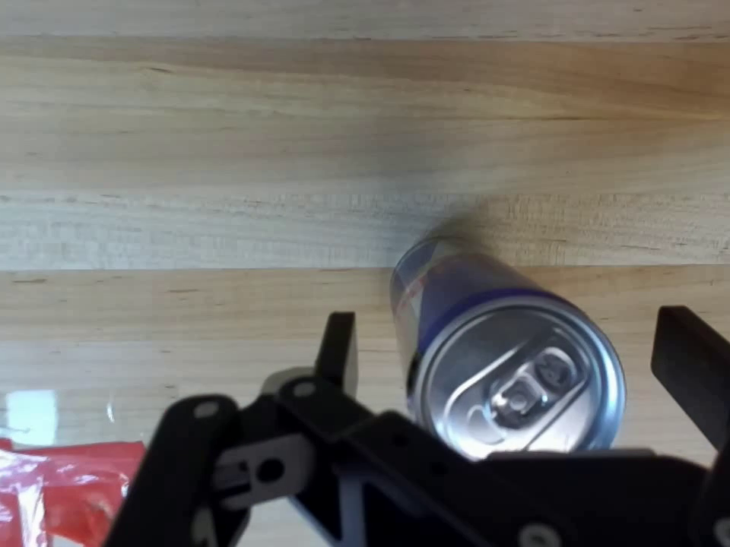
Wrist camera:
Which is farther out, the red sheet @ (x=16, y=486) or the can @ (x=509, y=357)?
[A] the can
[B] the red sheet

[B] the red sheet

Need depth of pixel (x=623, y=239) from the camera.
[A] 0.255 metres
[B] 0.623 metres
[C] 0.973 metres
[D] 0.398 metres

[A] 0.255 metres

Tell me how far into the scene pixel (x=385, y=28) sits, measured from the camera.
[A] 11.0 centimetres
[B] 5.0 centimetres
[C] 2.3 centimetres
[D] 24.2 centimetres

[D] 24.2 centimetres

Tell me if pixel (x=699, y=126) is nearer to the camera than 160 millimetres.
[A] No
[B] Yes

[A] No

